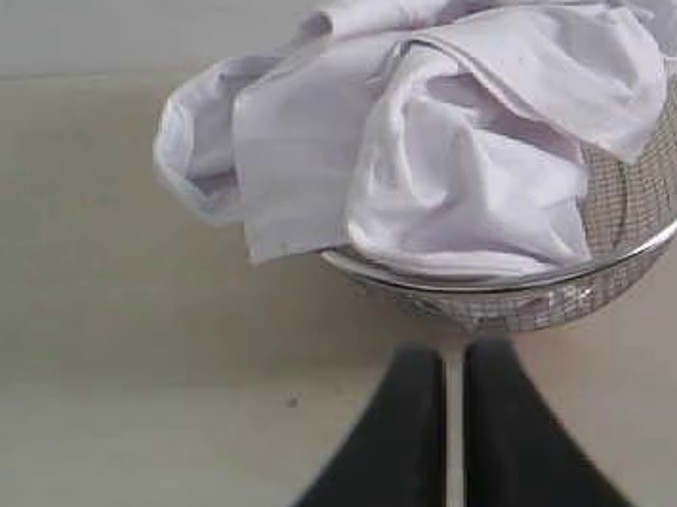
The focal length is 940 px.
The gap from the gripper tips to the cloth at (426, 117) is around 0.257 m.
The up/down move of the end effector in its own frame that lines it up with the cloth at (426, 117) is 0.042 m down.
